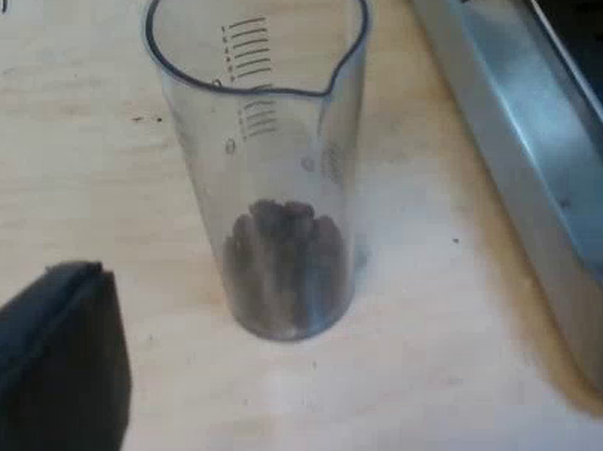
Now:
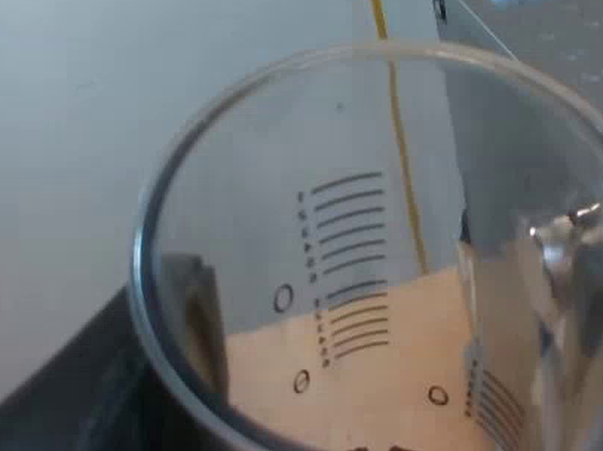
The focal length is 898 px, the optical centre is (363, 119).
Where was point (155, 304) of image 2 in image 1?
on the gripper
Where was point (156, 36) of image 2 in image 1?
out of view
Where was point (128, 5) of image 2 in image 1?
out of view
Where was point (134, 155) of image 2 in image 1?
out of view
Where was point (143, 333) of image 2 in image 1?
on the gripper
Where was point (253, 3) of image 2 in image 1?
out of view
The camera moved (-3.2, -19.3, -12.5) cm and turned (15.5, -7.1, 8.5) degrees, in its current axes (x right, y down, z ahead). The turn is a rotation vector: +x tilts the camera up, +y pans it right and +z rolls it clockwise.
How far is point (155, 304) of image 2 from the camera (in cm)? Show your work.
In image 1: it moves with the camera, so can't triangulate
Depth by eye ≈ 9.9 cm
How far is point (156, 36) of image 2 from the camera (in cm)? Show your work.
In image 1: out of view, so can't triangulate
Depth by eye ≈ 107.2 cm
